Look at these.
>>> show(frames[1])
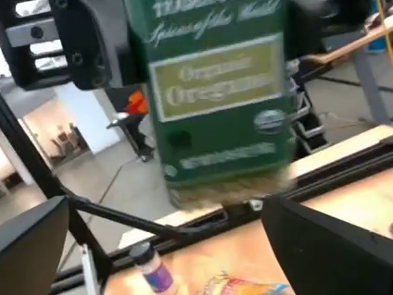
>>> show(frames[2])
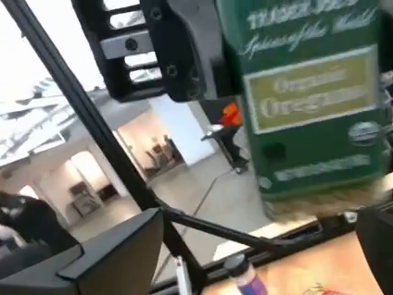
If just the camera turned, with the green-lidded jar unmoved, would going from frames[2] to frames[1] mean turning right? yes
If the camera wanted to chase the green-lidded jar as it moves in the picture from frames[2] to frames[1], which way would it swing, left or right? left
